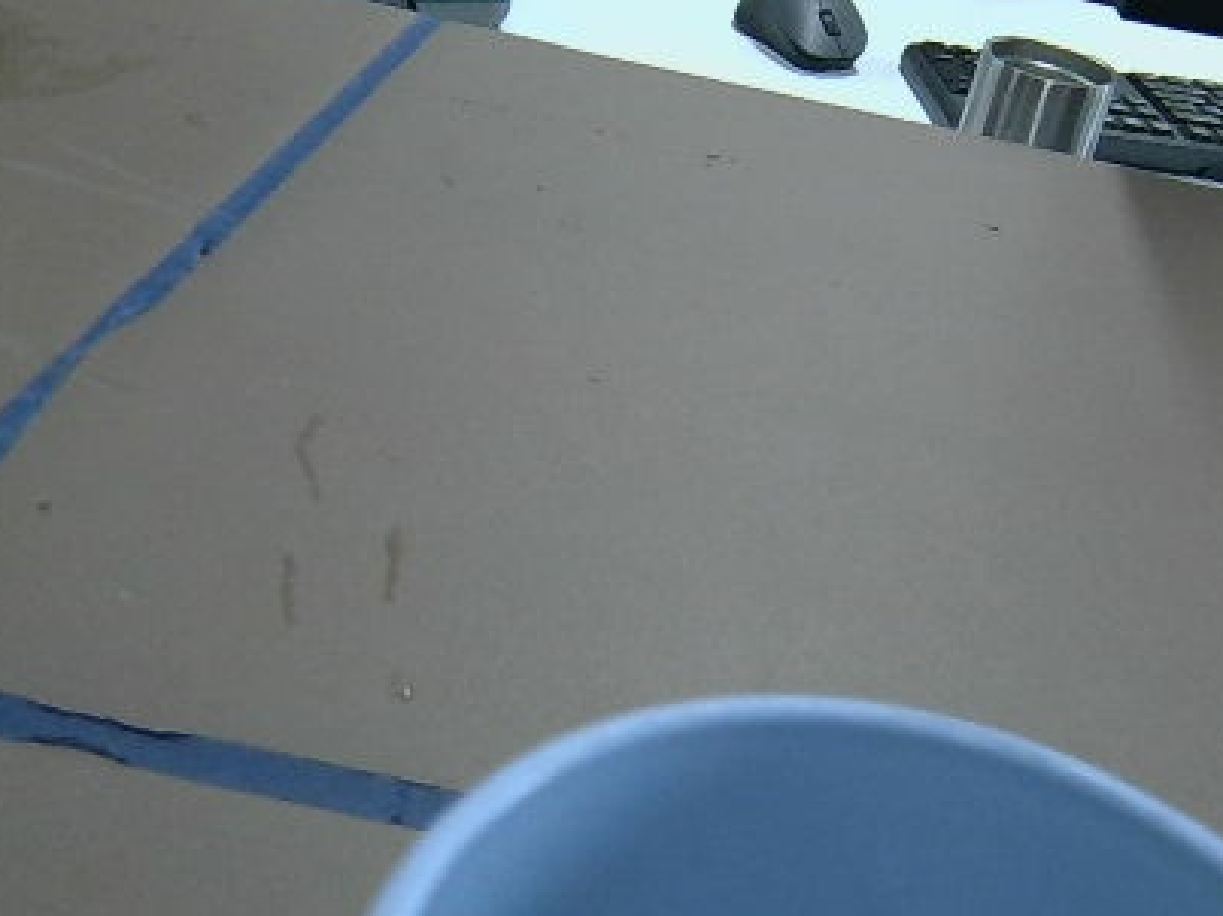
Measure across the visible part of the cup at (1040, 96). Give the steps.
Real size ≈ 5.7 cm
Edges: (971, 79), (1106, 113)
Size in pixels = sqrt((1106 - 971)^2 + (113 - 79)^2) = 139 px
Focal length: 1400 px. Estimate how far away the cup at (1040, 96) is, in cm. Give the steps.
Depth = focal length * real size / size in pixels = 1400 * 5.7 / 139 = 57.4 cm
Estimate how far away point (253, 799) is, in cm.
24.0
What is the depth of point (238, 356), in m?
0.346
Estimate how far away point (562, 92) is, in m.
0.519
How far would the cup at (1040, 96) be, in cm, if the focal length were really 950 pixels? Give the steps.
Depth = focal length * real size / size in pixels = 950 * 5.7 / 139 = 39.0 cm
